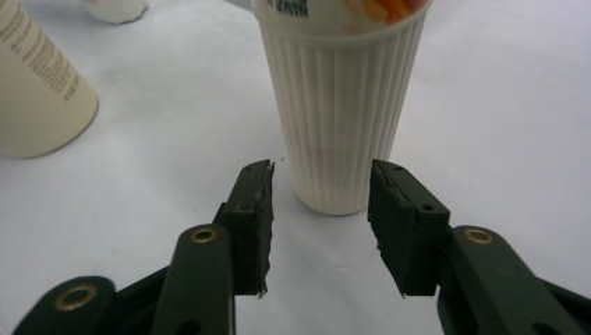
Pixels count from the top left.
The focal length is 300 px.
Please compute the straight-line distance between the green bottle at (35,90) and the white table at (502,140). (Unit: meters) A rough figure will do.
Somewhere around 0.30 m.
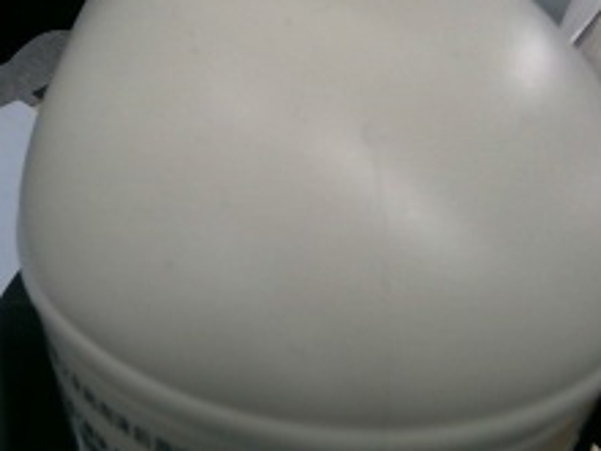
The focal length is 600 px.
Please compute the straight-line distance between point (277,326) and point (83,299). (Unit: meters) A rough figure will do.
Somewhere around 0.02 m.
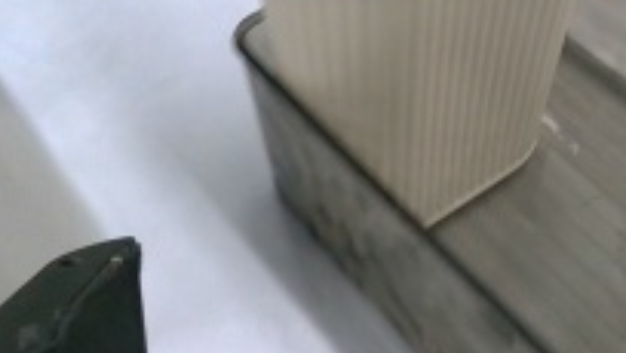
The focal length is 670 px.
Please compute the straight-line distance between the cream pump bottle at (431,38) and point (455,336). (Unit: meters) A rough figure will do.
Somewhere around 0.08 m.
